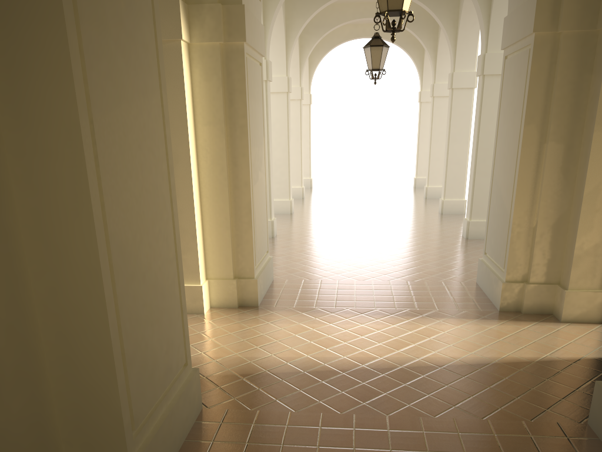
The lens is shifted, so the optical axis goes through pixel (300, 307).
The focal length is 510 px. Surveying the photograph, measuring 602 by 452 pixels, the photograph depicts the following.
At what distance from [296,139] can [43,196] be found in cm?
1736

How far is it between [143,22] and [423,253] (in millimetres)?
8227

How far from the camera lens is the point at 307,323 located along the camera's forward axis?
23.1ft

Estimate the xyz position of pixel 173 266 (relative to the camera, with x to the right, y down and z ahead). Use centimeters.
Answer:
(-104, -34, 418)

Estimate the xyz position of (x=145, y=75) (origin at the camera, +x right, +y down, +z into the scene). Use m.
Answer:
(-1.08, -1.61, 3.56)

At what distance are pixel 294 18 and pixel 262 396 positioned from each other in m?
13.1

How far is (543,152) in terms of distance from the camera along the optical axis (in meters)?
6.70

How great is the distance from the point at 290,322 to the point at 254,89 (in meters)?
3.37

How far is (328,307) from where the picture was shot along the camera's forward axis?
765 cm

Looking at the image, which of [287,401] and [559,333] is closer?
[287,401]

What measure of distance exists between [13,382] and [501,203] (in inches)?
267

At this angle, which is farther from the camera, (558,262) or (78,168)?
(558,262)

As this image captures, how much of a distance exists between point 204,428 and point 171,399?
52 centimetres

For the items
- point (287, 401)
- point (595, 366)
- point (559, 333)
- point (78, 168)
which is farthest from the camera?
point (559, 333)

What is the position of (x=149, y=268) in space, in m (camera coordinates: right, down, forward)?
(-1.09, -0.28, 3.70)

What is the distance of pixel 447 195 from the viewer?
15.7m

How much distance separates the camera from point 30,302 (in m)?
3.07

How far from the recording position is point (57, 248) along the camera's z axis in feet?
9.77

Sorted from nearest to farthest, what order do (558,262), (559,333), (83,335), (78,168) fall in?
(78,168) → (83,335) → (559,333) → (558,262)

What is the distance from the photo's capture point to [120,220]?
323cm

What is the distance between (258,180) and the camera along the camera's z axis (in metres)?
7.80

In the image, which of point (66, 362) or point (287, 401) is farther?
point (287, 401)

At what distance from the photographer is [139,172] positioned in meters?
3.49
